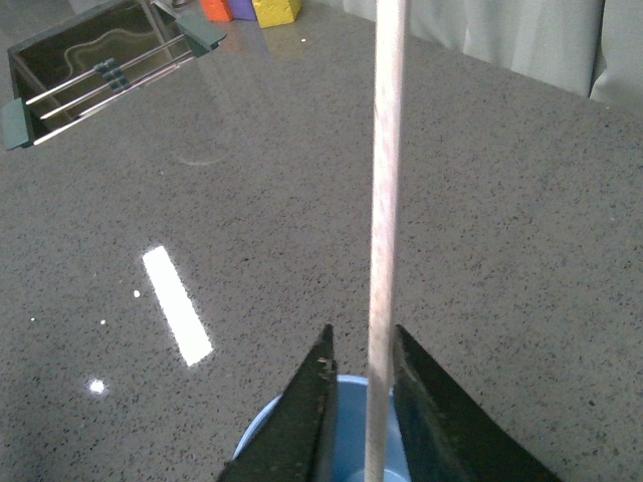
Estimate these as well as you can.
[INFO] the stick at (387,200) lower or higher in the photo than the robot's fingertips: higher
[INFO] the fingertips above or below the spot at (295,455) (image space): above
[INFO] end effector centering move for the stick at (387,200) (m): right: 0.01 and up: 0.04
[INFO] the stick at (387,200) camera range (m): 0.08
